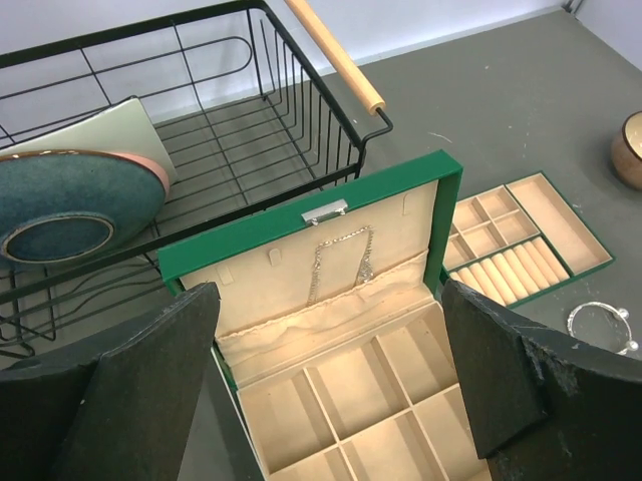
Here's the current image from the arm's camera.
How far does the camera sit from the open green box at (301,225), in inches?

About 10.6 in.

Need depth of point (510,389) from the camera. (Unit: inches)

About 3.7 in.

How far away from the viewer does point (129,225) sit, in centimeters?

About 42.1 cm.

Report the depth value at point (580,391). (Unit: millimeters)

About 67 mm.

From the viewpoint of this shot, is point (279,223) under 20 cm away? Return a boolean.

False

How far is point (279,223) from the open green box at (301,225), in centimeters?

About 1.5 cm.

